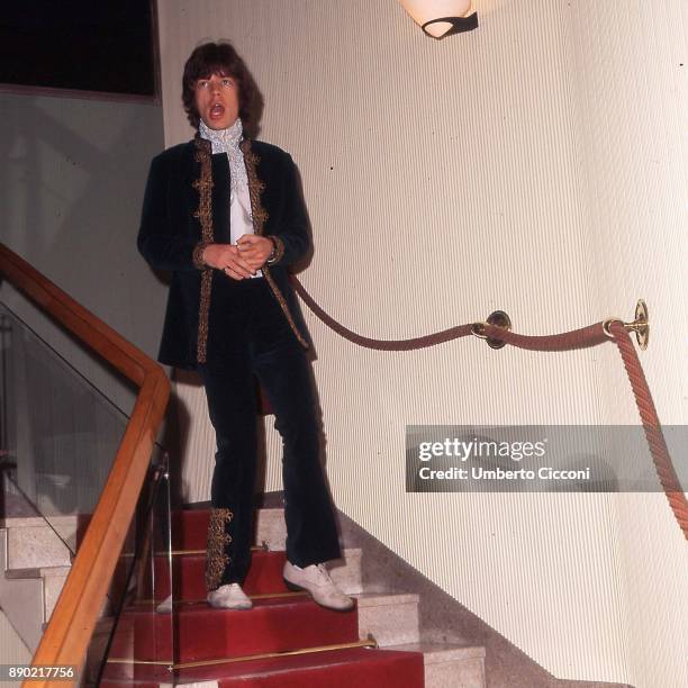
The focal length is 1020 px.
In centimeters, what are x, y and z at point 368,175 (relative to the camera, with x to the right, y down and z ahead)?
(8, -55, 330)

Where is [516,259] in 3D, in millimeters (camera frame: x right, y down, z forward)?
(454, -223, 2682)

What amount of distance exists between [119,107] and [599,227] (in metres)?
2.73

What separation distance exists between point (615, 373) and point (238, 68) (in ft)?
4.64

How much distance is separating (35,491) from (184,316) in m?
0.62

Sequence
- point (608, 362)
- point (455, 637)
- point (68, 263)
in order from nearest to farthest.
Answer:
point (608, 362) → point (455, 637) → point (68, 263)

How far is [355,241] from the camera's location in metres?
3.35

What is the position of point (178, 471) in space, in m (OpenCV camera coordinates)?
(-0.70, 0.54, 4.30)

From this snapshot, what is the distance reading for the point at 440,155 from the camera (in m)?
2.98

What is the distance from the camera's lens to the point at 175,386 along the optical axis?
173 inches

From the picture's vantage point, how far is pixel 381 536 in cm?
312

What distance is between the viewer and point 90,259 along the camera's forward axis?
4301 mm

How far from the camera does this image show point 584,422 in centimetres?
246

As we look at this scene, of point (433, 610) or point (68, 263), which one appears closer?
point (433, 610)

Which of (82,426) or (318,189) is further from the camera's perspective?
(318,189)

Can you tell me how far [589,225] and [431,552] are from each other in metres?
1.05

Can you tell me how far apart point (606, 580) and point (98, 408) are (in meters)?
1.28

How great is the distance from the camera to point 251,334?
2.78 metres

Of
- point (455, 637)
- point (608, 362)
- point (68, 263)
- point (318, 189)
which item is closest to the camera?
point (608, 362)

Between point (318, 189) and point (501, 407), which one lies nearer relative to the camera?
point (501, 407)

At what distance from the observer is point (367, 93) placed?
3322 mm

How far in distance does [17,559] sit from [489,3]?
1.96m

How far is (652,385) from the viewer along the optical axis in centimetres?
214
